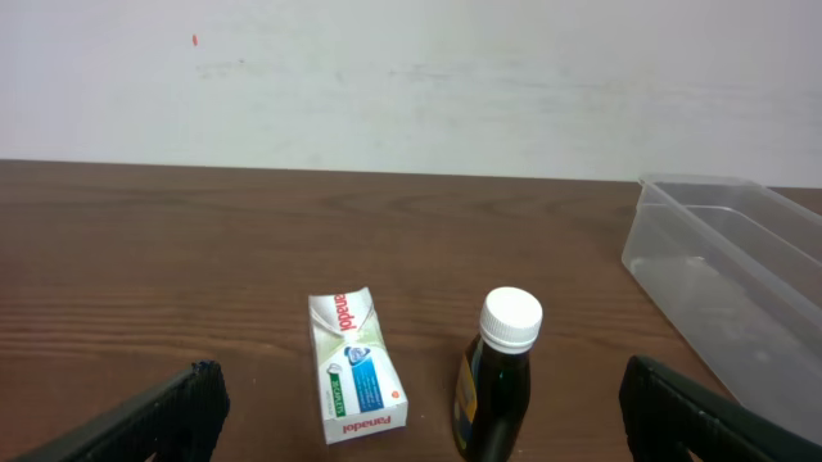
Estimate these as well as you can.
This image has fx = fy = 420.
The bottle located at <492, 393> is how far from the camera?
1) 8.6 inches
2) 5.7 inches
3) 20.1 inches
4) 13.2 inches
1
check: width of the white Panadol box located at <364, 402> < 3 inches?
1) Yes
2) No
1
